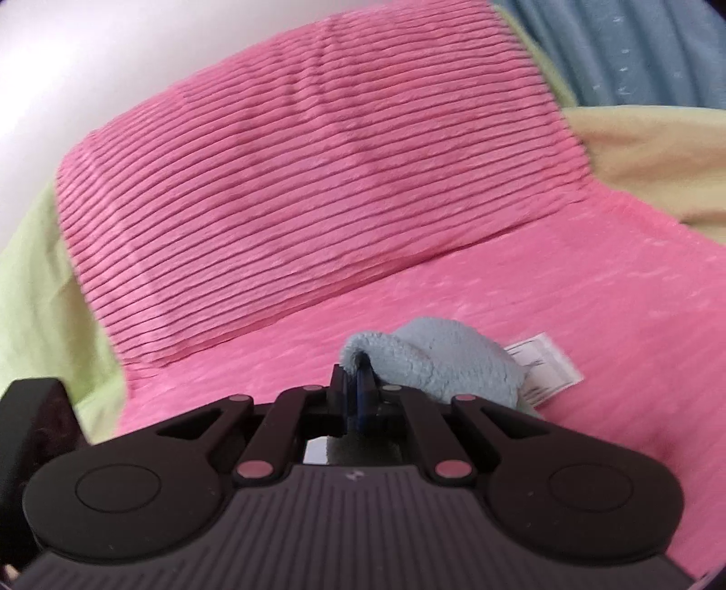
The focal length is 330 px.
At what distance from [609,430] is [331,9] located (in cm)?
81.7

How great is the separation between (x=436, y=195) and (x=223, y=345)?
371 millimetres

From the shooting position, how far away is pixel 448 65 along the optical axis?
41.9cm

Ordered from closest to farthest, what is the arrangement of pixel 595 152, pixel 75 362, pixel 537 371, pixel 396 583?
pixel 396 583
pixel 537 371
pixel 595 152
pixel 75 362

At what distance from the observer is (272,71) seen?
0.41m

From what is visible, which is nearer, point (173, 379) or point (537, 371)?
point (537, 371)

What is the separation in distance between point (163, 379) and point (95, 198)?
30.9 cm

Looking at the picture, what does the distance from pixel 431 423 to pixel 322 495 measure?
3.3 cm

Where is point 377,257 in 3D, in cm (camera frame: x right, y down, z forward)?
(2.9, -5.0, 45.1)

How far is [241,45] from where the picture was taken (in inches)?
21.34

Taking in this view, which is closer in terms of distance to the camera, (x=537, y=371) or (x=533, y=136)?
(x=537, y=371)

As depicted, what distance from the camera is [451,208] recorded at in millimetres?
444

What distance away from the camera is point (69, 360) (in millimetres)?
495

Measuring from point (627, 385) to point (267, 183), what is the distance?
1.466 feet

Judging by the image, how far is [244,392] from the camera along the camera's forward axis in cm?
35.2

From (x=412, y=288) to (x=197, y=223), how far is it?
0.988ft

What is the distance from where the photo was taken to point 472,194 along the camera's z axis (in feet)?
1.45

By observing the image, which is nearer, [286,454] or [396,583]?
[396,583]

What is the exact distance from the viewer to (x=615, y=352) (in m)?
0.20

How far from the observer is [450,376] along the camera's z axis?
0.404ft

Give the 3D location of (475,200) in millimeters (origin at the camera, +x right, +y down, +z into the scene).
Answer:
(166, -131, 444)

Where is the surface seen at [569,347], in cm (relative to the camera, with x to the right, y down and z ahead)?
(16.7, 4.1, 22.8)

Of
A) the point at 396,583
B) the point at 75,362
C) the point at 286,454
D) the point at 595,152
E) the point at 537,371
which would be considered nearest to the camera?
the point at 396,583
